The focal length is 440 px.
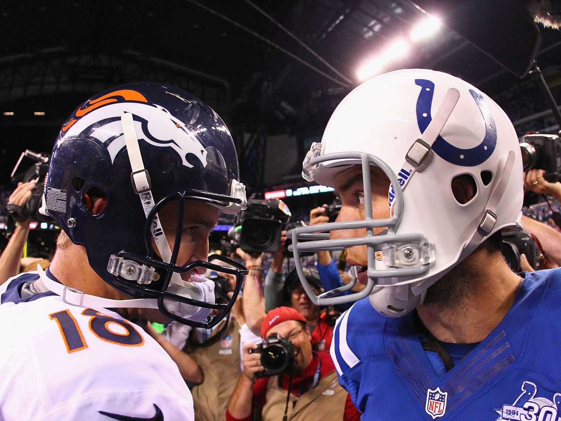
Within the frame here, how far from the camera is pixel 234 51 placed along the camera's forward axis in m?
14.8

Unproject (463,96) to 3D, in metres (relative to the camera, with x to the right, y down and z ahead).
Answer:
(0.55, -0.34, 1.30)

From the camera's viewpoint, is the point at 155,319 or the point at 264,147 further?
the point at 264,147

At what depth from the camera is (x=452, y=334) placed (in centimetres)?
132

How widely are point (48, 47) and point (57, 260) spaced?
20.3m

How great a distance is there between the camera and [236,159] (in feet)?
4.97

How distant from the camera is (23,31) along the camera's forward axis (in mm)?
16482

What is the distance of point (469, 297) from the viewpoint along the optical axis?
1.29m

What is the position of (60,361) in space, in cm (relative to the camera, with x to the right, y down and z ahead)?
(-47, 33, 96)

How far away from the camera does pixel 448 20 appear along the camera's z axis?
2099 mm

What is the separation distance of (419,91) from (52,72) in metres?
23.0

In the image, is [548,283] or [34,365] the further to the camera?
[548,283]

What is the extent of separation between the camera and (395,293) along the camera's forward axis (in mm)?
1301

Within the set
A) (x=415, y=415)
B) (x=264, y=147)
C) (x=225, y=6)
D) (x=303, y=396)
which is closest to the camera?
(x=415, y=415)

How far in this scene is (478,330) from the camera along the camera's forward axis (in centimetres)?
128

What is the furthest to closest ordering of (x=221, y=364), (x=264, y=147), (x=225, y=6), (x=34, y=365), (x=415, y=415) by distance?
(x=264, y=147) > (x=225, y=6) > (x=221, y=364) > (x=415, y=415) > (x=34, y=365)

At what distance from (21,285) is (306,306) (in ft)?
7.38

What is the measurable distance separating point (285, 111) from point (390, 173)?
1514 centimetres

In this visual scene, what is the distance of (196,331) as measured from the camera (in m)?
3.42

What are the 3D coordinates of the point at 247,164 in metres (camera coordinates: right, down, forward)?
(-1.39, -1.93, 18.50)

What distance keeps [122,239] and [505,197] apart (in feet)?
3.75

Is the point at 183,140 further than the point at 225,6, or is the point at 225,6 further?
the point at 225,6

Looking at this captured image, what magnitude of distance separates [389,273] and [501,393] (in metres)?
0.43
